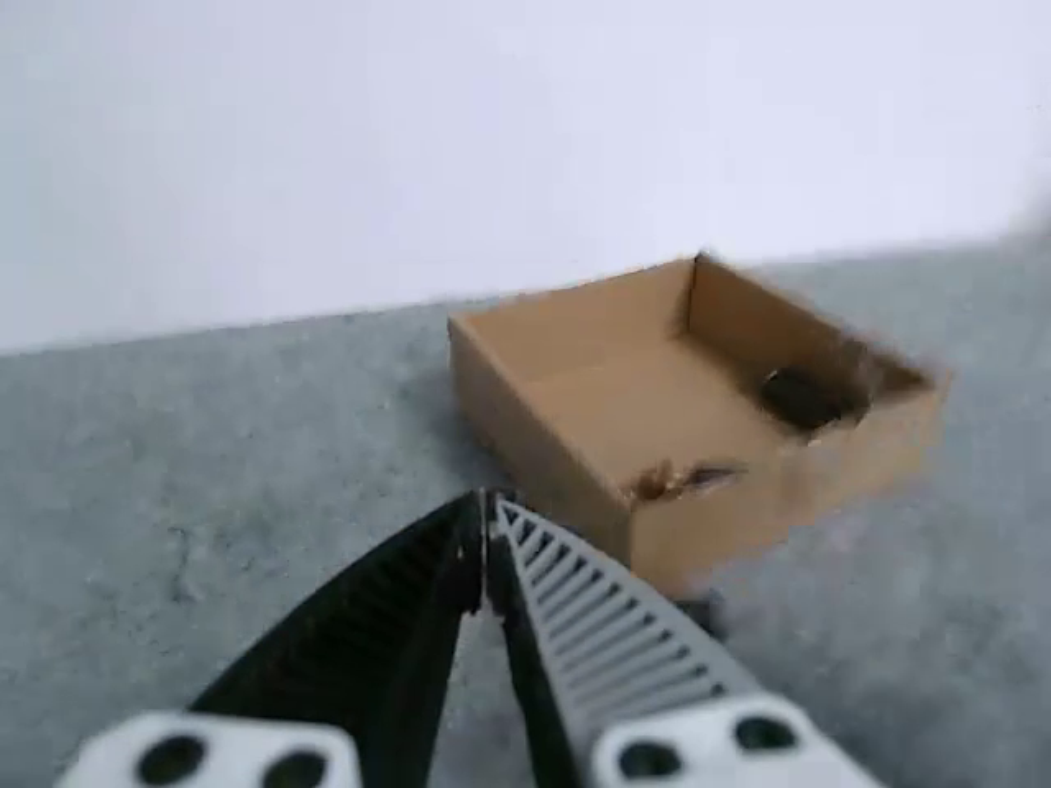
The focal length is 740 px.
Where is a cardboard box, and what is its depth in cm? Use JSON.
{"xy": [603, 381], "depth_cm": 37.9}
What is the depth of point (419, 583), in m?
0.108
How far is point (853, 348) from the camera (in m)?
0.321
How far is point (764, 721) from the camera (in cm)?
8.2
